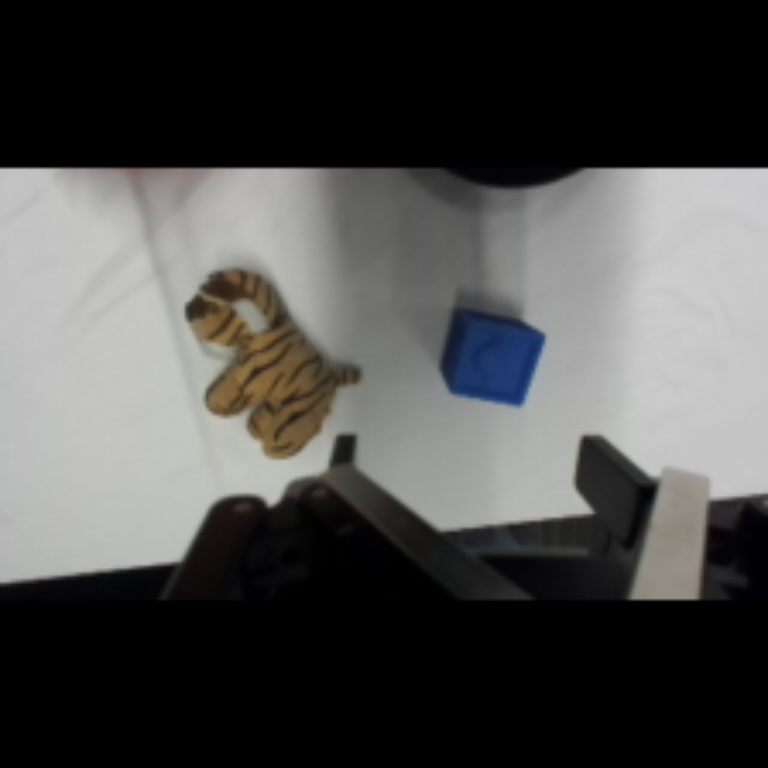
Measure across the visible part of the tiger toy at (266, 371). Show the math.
Physical size ≈ 12.0 cm
Opposite edges: (192, 300), (320, 423)
Size in pixels = √((320 − 192)² + (423 − 300)²) = 178 px
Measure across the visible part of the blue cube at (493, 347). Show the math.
Physical size ≈ 6.0 cm
Opposite edges: (481, 400), (500, 317)
Size in pixels = √((500 − 481)² + (400 − 317)²) = 85 px
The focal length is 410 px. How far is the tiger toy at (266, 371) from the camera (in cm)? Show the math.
Distance = focal length × physical size / size in pixels = 410 × 12.0 / 178 = 27.6 cm
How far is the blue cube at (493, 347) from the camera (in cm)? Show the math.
Distance = focal length × physical size / size in pixels = 410 × 6.0 / 85 = 28.9 cm
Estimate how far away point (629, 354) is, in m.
0.344
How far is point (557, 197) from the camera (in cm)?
30.5
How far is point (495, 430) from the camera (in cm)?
36.1
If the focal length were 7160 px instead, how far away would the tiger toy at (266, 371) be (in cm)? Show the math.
Distance = focal length × physical size / size in pixels = 7160 × 12.0 / 178 = 482.7 cm
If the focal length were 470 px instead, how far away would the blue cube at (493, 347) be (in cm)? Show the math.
Distance = focal length × physical size / size in pixels = 470 × 6.0 / 85 = 33.2 cm
